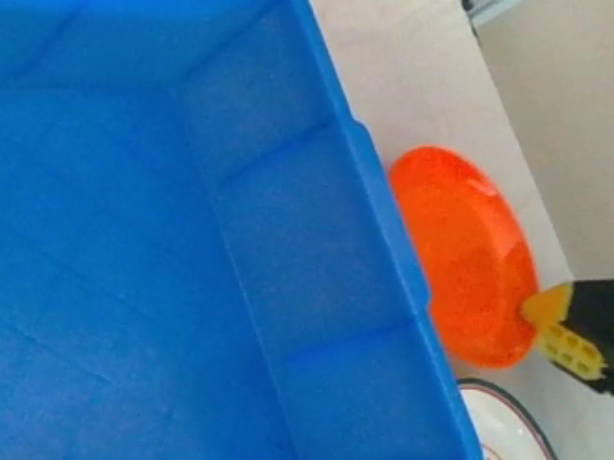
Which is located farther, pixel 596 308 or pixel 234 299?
pixel 596 308

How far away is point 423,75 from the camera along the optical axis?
0.587 m

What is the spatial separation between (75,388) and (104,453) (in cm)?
2.8

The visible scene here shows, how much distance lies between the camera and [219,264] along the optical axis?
0.366 m

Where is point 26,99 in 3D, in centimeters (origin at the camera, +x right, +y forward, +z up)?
(-12.5, 32.0, 5.8)

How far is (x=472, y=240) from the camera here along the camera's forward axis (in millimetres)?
505

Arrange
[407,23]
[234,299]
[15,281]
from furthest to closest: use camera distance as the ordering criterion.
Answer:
[407,23] → [234,299] → [15,281]

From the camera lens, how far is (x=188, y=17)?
31.6 cm

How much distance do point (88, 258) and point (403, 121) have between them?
0.974 ft

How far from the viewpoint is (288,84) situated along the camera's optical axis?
1.085 ft

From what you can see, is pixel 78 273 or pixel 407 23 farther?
pixel 407 23

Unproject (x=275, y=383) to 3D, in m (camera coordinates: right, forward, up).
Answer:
(-0.016, 0.364, -0.075)

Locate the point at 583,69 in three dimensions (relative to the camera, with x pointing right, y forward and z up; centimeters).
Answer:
(27.0, 70.6, 15.7)

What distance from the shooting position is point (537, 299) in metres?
0.491

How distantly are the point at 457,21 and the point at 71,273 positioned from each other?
48.0cm

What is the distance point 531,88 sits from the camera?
0.740 meters

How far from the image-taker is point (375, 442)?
0.330m

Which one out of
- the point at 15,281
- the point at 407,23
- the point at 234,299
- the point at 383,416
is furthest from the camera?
the point at 407,23

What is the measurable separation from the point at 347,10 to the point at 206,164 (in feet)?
0.754

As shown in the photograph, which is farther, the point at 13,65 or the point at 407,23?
the point at 407,23

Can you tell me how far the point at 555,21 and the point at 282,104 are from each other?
19.12 inches

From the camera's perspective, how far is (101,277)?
318 mm

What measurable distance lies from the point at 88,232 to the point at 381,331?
5.34 inches
